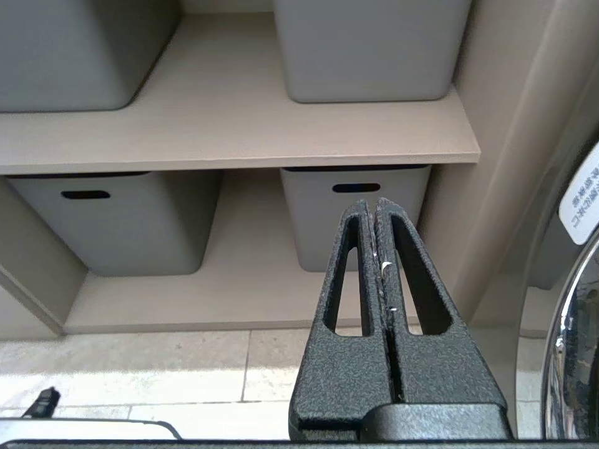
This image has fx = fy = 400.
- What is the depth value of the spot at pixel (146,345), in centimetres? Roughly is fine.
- 82 centimeters, roughly.
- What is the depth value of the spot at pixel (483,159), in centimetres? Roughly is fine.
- 46 centimeters, roughly.
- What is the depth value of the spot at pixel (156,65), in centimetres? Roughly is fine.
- 67 centimeters, roughly.
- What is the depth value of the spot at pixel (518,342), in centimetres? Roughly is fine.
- 36 centimeters, roughly.
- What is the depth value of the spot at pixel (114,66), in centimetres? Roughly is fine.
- 55 centimeters, roughly.
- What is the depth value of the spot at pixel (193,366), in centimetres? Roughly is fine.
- 79 centimeters, roughly.
